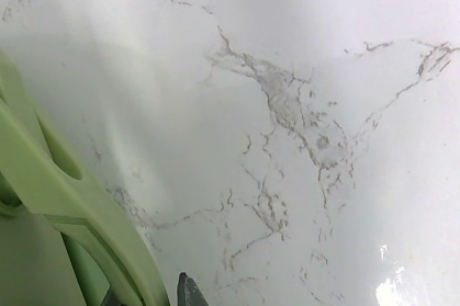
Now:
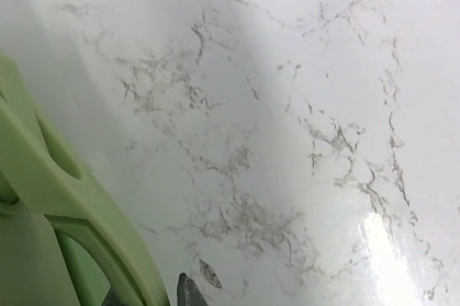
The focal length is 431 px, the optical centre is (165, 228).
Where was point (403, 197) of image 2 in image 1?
out of view
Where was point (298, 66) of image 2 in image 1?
out of view
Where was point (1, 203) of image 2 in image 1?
on the gripper
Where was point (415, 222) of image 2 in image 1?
out of view
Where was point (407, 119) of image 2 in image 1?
out of view
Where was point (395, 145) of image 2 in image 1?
out of view
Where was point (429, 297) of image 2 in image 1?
out of view
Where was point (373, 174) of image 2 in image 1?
out of view
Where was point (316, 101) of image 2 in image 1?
out of view
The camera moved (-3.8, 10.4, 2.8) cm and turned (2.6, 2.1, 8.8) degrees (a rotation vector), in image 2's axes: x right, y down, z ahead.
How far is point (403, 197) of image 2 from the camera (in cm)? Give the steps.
In image 1: out of view, so can't triangulate
Estimated depth ≈ 15.5 cm
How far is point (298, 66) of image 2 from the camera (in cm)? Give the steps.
In image 1: out of view, so can't triangulate
Estimated depth ≈ 15.9 cm
